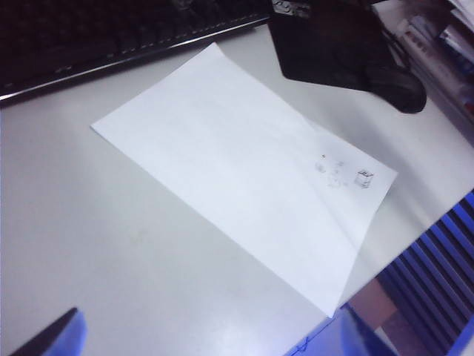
What's the range from the camera to the paper at (293,193)? About 37.7 cm.
I need the length of the paper at (293,193). That's around 29.2 cm.
